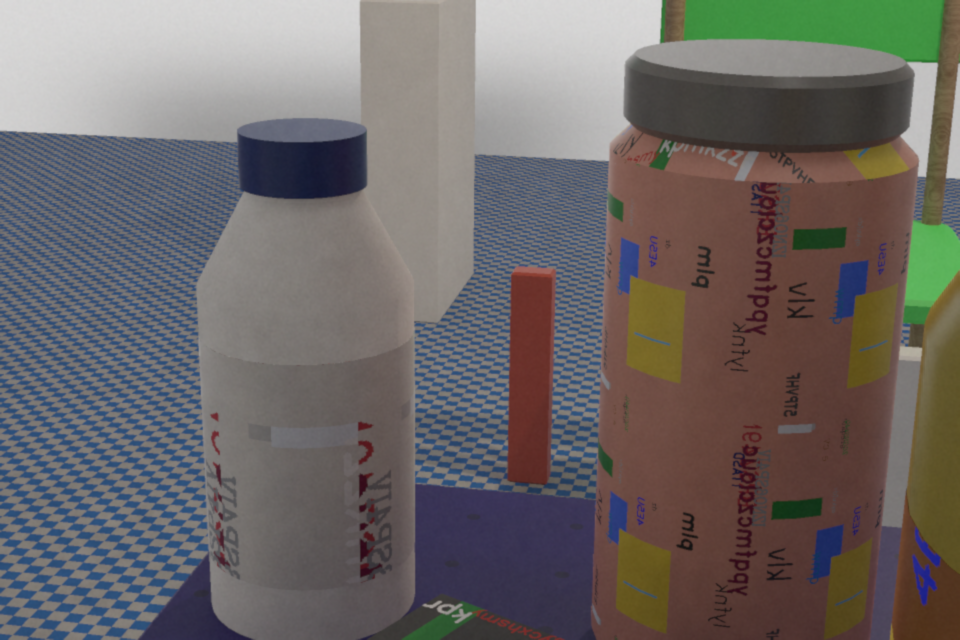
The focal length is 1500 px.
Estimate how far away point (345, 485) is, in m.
0.349
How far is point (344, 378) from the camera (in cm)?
34.1
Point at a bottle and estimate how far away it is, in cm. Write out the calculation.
Position in the image: (307, 394)
Opposite edges: (201, 381), (414, 377)
Size in pixels = sqrt((414 - 201)^2 + (381 - 377)^2) = 213 px
Physical size ≈ 5.0 cm
Depth = focal length * physical size / size in pixels = 1500 * 5.0 / 213 = 35.2 cm
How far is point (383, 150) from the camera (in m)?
3.071
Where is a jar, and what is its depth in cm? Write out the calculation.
Position in the image: (750, 339)
Opposite edges: (602, 336), (899, 347)
Size in pixels = sqrt((899 - 602)^2 + (347 - 336)^2) = 297 px
Physical size ≈ 6.3 cm
Depth = focal length * physical size / size in pixels = 1500 * 6.3 / 297 = 31.8 cm
